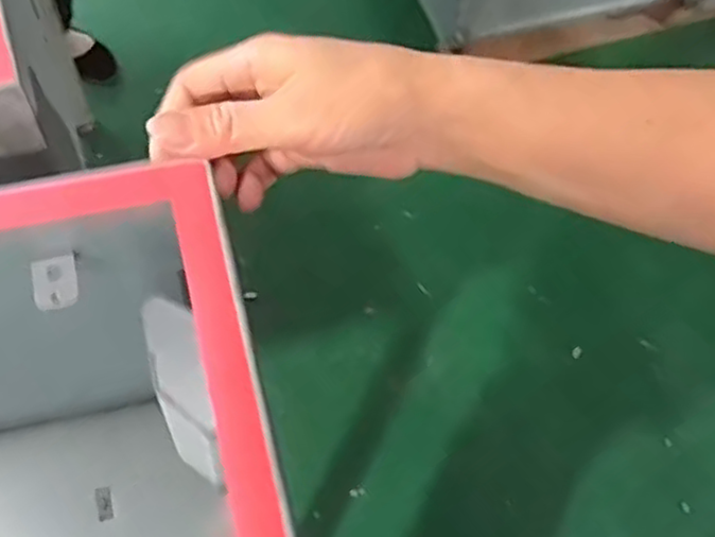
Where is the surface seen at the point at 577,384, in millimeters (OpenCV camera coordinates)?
(383, 206, 1402)

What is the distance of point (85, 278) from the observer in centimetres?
54.8

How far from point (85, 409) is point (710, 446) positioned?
3.834 ft

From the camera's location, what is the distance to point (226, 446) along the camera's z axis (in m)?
0.26

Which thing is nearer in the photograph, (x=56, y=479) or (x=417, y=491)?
(x=56, y=479)

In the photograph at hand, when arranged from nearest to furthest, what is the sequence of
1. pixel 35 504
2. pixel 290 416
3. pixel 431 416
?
1. pixel 35 504
2. pixel 290 416
3. pixel 431 416

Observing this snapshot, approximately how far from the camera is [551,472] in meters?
1.39

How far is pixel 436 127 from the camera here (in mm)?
297

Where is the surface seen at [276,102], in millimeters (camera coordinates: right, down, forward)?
(-31, -62, 282)

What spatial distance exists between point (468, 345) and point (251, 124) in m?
1.15

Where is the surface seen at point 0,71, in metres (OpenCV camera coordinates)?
(-0.152, -0.084, 0.309)

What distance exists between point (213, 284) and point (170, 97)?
0.09 m

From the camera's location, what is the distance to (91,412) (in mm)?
553

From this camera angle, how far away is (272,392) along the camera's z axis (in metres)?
1.26

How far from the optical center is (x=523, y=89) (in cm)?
29.7

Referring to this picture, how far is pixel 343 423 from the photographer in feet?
4.23

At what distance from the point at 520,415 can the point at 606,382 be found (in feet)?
0.53

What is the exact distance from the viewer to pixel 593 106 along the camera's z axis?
0.30 metres

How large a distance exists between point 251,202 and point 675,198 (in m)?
0.17

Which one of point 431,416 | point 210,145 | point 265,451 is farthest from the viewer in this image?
point 431,416

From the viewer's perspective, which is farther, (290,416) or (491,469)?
(491,469)

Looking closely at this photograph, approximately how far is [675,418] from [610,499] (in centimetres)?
18.2

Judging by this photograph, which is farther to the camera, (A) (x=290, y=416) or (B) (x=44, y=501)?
(A) (x=290, y=416)
